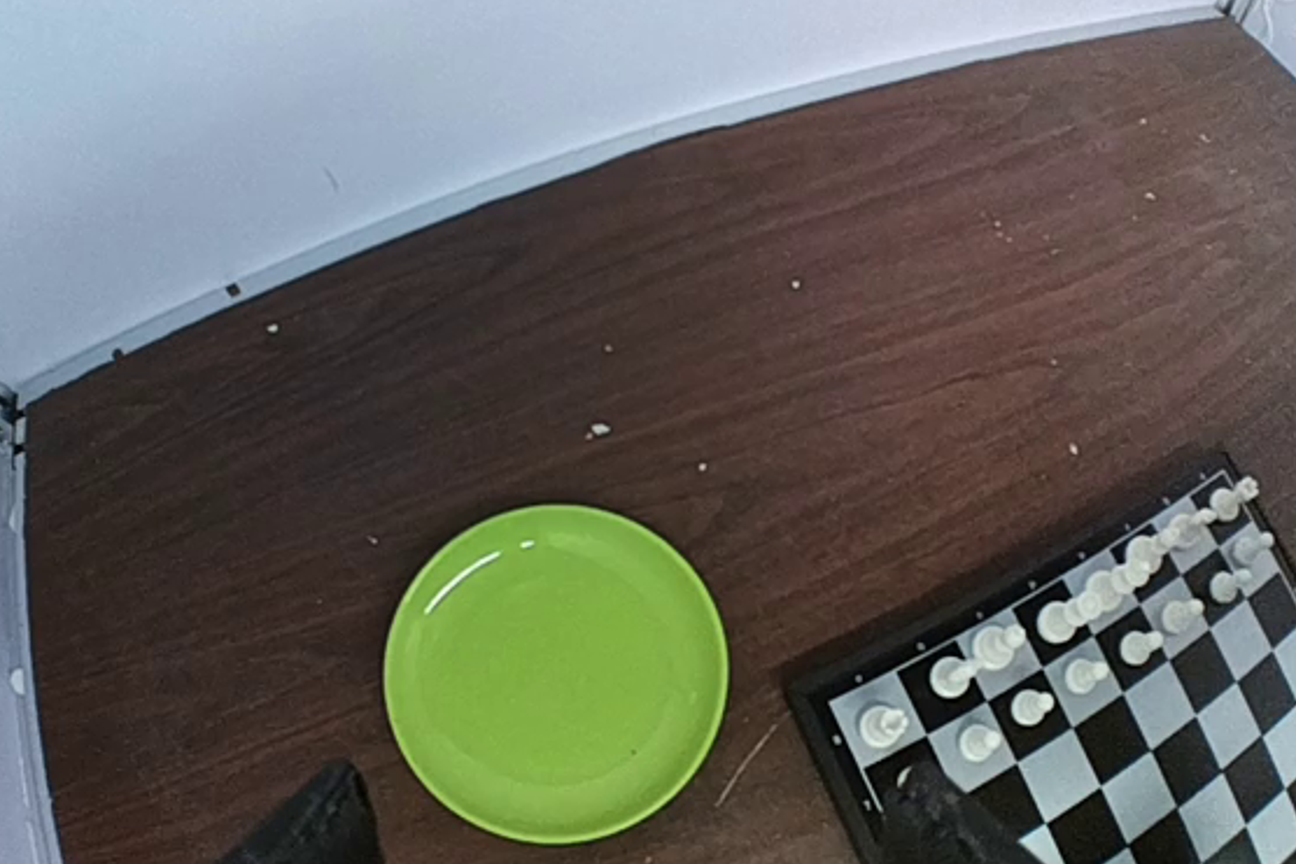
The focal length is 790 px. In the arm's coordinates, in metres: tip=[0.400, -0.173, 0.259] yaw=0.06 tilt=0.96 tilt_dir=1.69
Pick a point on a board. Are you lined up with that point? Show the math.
Board: pixel (1178, 788)
Spot straight below the gripper: (671, 818)
Error right in the image ≈ 0.236 m
Error up in the image ≈ -0.014 m, ignoring height (the point only appears above the landing spot because of the viewpoint)
Image right, in the arm's axes = (cos(yaw), sin(yaw)) = (cos(0.06), sin(0.06)) = (0.998, 0.060)
Image up, in the arm's axes = (-sin(yaw), cos(yaw)) = (-0.060, 0.998)
Move = error right × image right + error up × image up = 0.236 × (0.998, 0.060) + (-0.014) × (-0.060, 0.998) = (0.236, 0.000) m
New position = tip + move = (0.400, -0.173) + (0.236, 0.000) = (0.636, -0.173) m
Length of the move = √(0.236² + 0.000²) = 0.236 m
Lined up (within 0.02 m)? 0.236 ≥ 0.02, so no
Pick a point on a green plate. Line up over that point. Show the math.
Green plate: pixel (558, 667)
Spot straight below the gripper: (671, 818)
Error right in the image ≈ -0.050 m
Error up in the image ≈ 0.068 m
Image right, in the arm's axes = (cos(yaw), sin(yaw)) = (cos(0.06), sin(0.06)) = (0.998, 0.060)
Image up, in the arm's axes = (-sin(yaw), cos(yaw)) = (-0.060, 0.998)
Move = error right × image right + error up × image up = -0.050 × (0.998, 0.060) + 0.068 × (-0.060, 0.998) = (-0.054, 0.065) m
New position = tip + move = (0.400, -0.173) + (-0.054, 0.065) = (0.346, -0.108) m
Length of the move = √((-0.054)² + 0.065²) = 0.085 m
Lined up before moving (within 0.02 m)? 0.085 ≥ 0.02, so no
